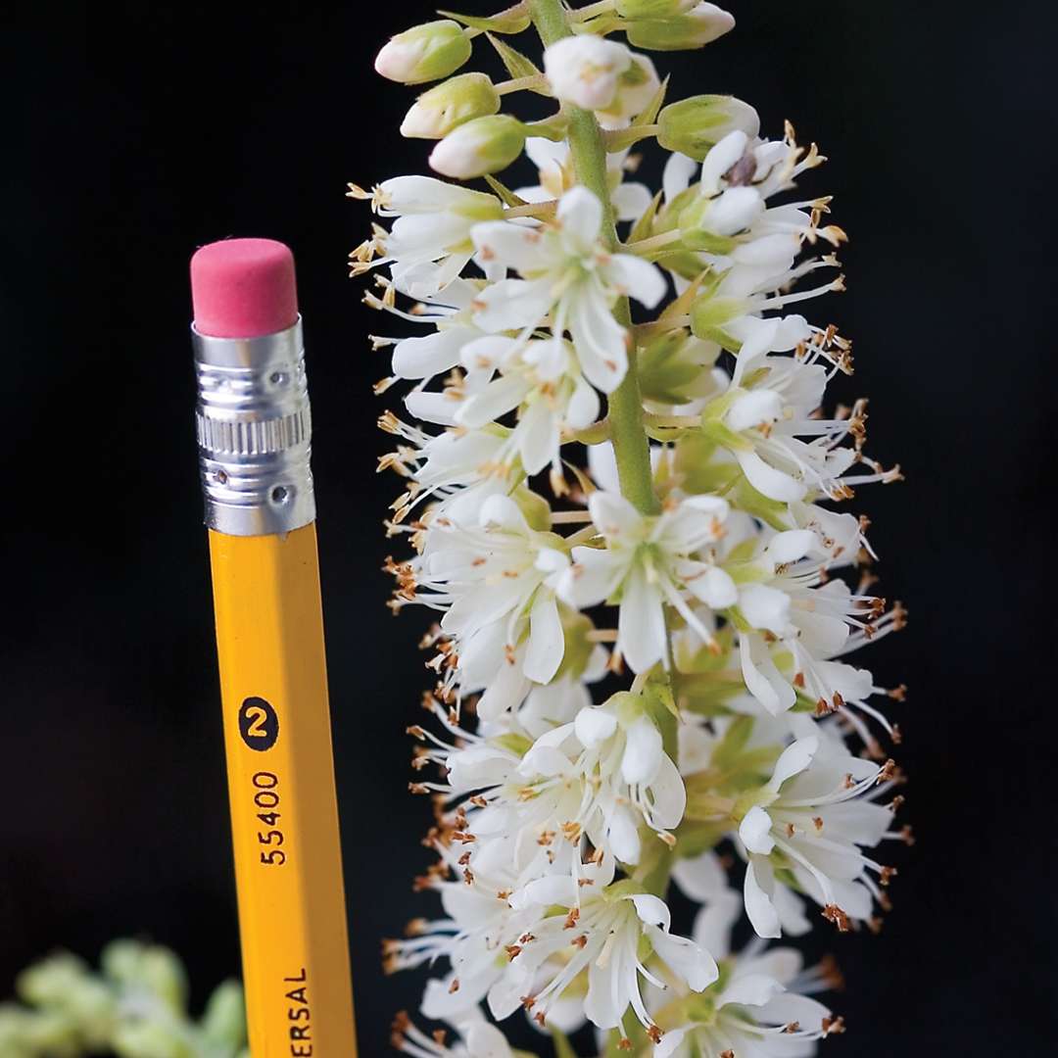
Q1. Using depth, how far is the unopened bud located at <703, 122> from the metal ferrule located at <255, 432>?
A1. It comes to 3.5 centimeters.

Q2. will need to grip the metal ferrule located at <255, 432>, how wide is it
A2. It's about 0.7 centimeters across.

